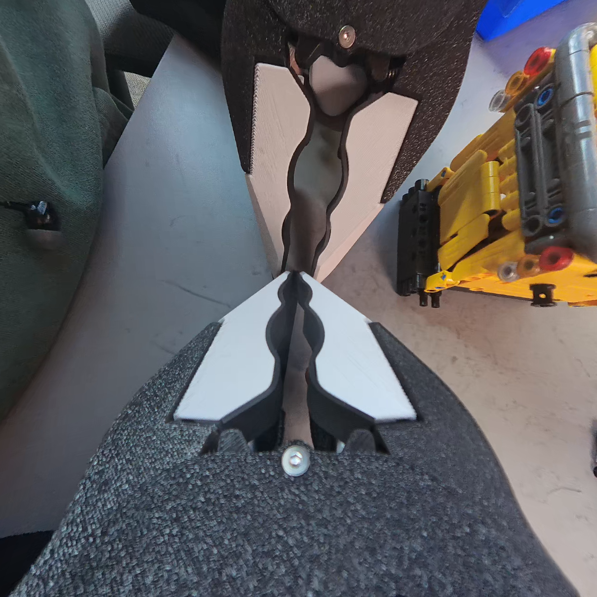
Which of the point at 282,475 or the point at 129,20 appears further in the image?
the point at 129,20

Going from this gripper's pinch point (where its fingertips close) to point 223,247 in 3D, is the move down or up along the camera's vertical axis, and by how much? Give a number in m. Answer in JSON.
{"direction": "up", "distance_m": 0.019}

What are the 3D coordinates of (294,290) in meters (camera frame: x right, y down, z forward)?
(-0.002, -0.004, 0.125)

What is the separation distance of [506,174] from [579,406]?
17.7cm

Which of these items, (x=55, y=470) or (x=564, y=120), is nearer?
(x=564, y=120)

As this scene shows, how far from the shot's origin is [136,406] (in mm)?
66

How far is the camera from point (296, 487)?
0.048 meters

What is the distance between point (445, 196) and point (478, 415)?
140 mm

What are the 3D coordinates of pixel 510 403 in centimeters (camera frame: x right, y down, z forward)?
(14.1, 7.0, 16.7)

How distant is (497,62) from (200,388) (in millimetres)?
347

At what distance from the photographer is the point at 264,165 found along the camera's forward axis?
118mm

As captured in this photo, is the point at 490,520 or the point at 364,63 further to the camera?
the point at 364,63

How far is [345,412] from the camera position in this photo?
6.7 cm

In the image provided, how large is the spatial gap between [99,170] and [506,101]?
210mm

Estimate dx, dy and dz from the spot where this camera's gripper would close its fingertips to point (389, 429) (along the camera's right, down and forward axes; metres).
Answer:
(0.022, 0.046, -0.091)

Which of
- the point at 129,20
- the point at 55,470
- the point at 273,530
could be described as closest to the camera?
the point at 273,530

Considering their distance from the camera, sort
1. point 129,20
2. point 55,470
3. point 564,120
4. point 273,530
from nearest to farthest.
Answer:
point 273,530 → point 564,120 → point 55,470 → point 129,20

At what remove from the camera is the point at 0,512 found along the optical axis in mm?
124

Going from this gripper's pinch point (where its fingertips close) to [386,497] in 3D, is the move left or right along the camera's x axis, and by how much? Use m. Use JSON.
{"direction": "right", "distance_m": 0.016}

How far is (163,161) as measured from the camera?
169mm

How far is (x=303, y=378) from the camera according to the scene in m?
0.154

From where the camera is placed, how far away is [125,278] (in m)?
0.152

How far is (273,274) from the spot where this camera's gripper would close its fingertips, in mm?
16

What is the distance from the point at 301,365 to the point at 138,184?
0.158 m

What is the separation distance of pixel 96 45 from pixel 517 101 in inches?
9.63

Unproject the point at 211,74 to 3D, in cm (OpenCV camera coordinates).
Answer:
(-6.4, -16.6, 18.5)

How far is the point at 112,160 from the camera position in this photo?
0.539 ft
